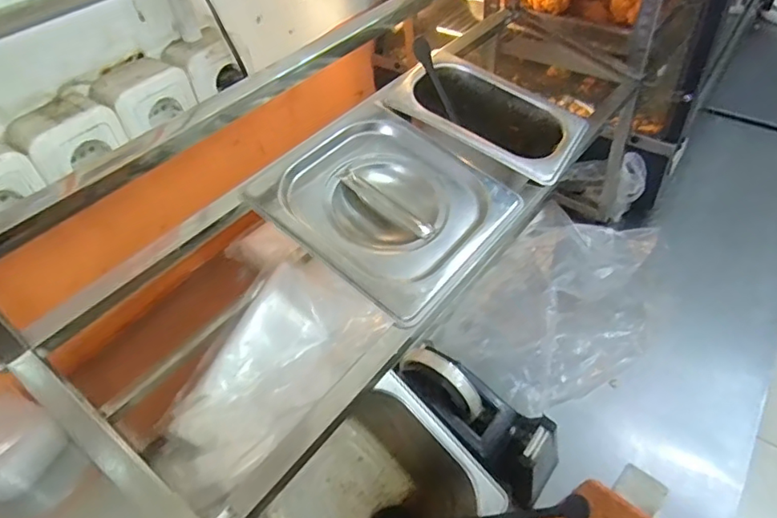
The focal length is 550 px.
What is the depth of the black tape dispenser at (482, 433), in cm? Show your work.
Edges: (409, 352), (538, 498)
Physical span ≈ 18.4 cm
Apparent span = √((538 - 409)² + (498 - 352)²) = 195 px
Distance = focal length · physical span / apparent span = 550 · 18.4 / 195 = 51.9 cm
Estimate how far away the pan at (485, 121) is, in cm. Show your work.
Edges: (405, 77), (568, 161)
Physical span ≈ 18.5 cm
Apparent span = √((568 - 405)² + (161 - 77)²) = 183 px
Distance = focal length · physical span / apparent span = 550 · 18.5 / 183 = 55.6 cm
